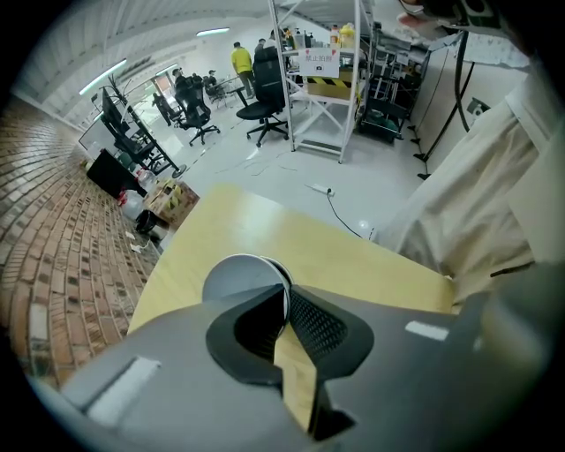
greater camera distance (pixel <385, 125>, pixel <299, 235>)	pixel <385, 125>
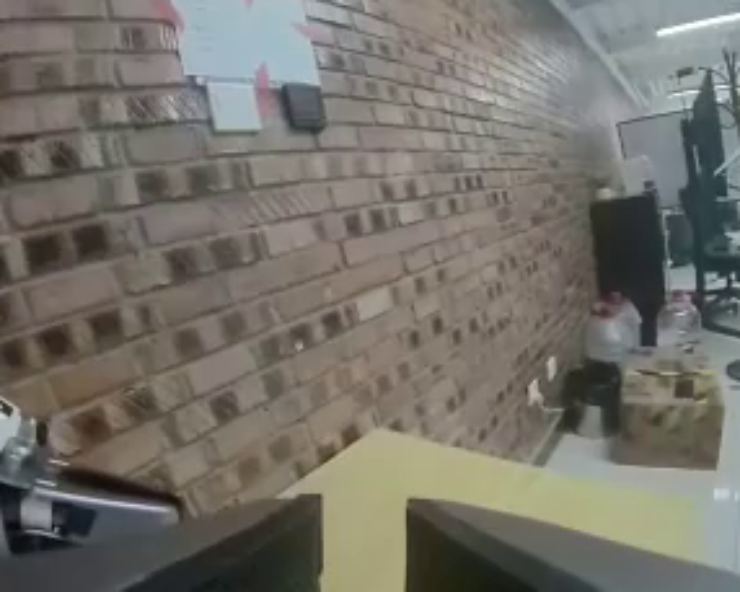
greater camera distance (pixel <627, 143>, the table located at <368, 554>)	pixel <627, 143>
